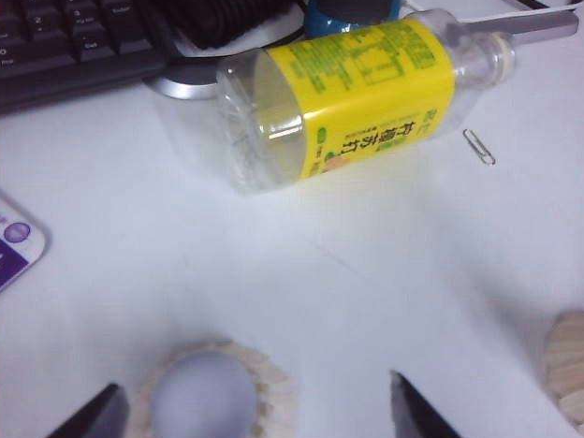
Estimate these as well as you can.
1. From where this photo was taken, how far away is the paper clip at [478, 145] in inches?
Approx. 10 in
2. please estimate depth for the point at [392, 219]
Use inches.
Approx. 9 in
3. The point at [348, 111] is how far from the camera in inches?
Approx. 7 in
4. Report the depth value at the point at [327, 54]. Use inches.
Approx. 8 in
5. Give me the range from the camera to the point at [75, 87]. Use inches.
Approx. 9 in
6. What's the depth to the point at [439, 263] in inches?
Approx. 9 in
